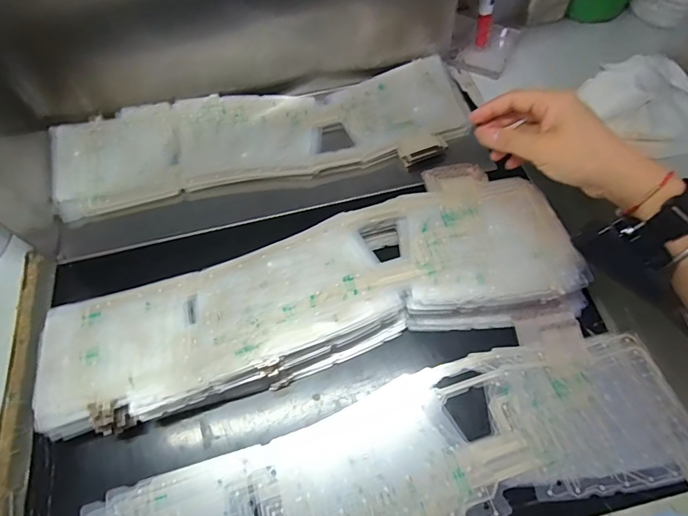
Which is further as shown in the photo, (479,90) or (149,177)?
(479,90)

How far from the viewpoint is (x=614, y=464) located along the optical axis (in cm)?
33.2

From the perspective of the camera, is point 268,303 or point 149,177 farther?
point 149,177

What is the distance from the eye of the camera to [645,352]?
1.208ft

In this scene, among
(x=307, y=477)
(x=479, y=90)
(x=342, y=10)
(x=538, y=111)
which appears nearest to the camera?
(x=307, y=477)

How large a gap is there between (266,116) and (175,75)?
0.107 m

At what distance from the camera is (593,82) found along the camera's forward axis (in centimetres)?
49.7

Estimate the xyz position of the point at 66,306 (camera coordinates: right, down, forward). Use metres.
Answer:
(-0.249, 0.044, 0.397)

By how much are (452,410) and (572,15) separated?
0.527 metres

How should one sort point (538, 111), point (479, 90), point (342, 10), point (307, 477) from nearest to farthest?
point (307, 477) → point (538, 111) → point (342, 10) → point (479, 90)

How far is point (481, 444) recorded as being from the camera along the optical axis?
1.135 ft

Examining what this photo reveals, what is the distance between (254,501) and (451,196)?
0.309m

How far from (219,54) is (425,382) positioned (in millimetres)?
391

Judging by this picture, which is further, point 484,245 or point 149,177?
point 149,177

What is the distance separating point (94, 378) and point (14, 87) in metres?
0.320

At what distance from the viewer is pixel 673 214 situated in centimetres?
32.4

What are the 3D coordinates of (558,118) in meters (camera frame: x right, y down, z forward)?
(0.171, -0.111, 0.353)

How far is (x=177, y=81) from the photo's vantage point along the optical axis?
497 mm

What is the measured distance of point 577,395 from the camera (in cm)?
35.7

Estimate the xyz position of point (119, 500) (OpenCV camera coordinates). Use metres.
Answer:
(-0.174, 0.188, 0.344)

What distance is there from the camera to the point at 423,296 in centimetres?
37.6

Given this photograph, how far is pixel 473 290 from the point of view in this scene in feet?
1.226

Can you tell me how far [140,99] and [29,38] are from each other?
11.2cm
